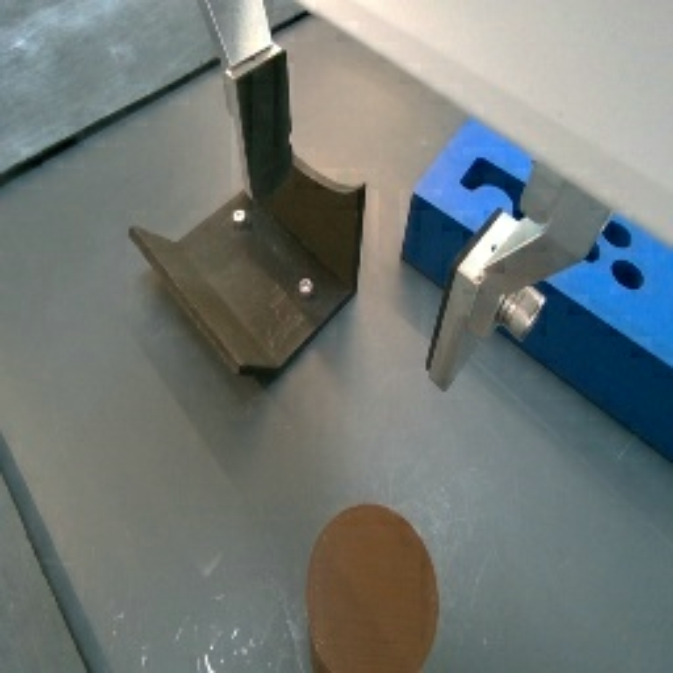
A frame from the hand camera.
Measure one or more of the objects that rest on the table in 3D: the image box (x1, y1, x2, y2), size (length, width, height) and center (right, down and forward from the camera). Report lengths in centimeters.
- black plastic bracket: [129, 158, 365, 373], [12.0, 10.3, 6.3], [-6.3, -4.4, 27.7] cm

